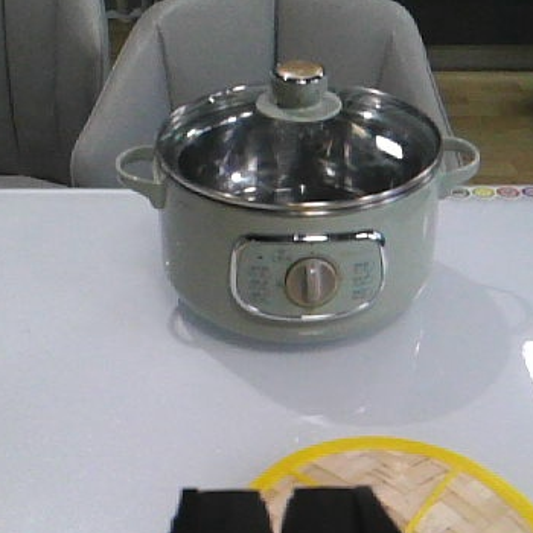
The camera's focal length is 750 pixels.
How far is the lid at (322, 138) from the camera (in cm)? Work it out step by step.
Physical size ≈ 23.0 cm
Edges: (165, 124), (439, 149)
Size in the image = √((439 − 165)² + (149 − 124)²) = 275 px
Distance = focal length × physical size / size in the image = 750 × 23.0 / 275 = 62.7 cm
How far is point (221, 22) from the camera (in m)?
0.926
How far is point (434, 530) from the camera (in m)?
0.450
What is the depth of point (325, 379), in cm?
61.2
